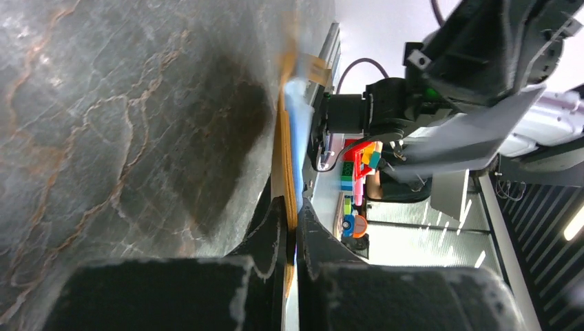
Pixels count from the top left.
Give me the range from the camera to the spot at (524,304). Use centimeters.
It's roughly 362 centimeters from the lens.
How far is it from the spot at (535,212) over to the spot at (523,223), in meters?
Approximately 0.24 meters.
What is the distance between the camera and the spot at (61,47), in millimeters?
Somewhere near 88 millimeters.
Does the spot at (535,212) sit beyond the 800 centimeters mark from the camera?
No.
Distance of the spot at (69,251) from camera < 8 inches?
Yes.
